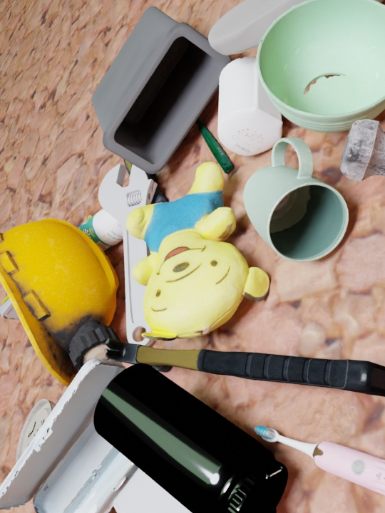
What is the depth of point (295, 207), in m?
0.620
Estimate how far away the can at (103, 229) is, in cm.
97.8
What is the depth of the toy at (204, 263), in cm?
75.4
